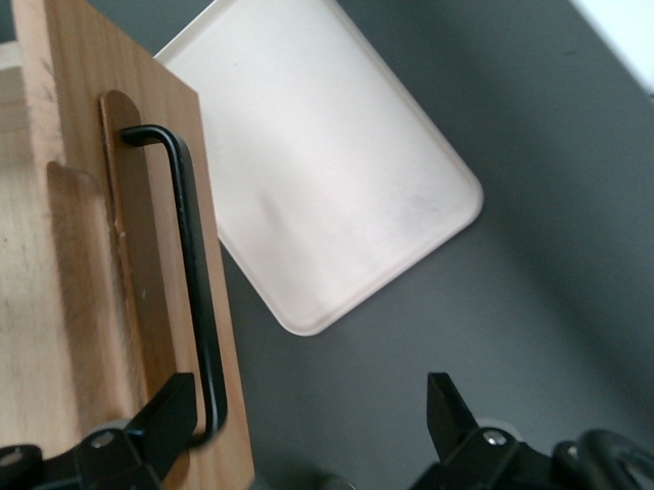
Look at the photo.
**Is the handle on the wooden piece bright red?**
No, it's black.

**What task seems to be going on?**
The gripper seems to be reaching for the handle, perhaps to open or close the wooden door or drawer.

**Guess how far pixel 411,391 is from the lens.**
44.7 centimeters

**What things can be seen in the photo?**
A wooden door or drawer front with a handle, a pale tray with rounded corners, a grey surface and black gripper parts.

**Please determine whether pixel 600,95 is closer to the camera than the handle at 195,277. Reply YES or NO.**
NO

